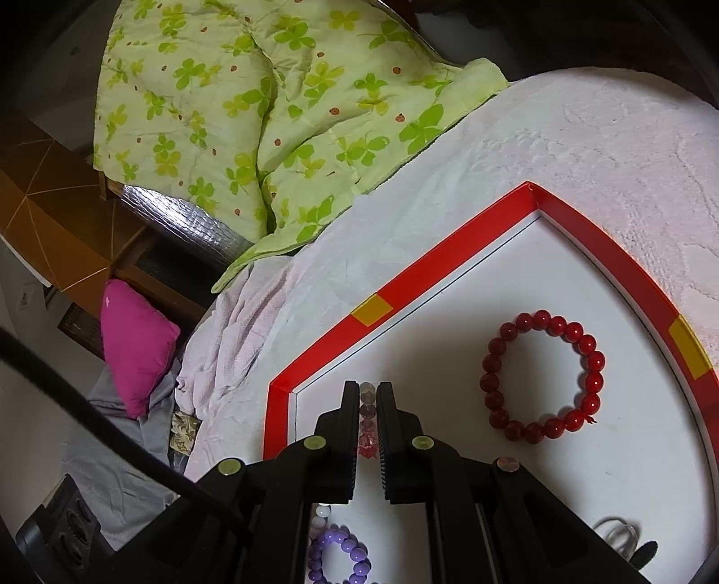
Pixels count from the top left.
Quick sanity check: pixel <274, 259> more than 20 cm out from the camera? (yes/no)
yes
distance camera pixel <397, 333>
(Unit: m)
That's 0.19 m.
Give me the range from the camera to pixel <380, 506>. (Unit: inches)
Close to 5 in.
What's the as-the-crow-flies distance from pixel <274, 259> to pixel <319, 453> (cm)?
That's roughly 50 cm.
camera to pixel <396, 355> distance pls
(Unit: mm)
It's 180 mm away.
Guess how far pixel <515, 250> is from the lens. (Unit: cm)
Pixel <515, 250> sits about 15 cm away.
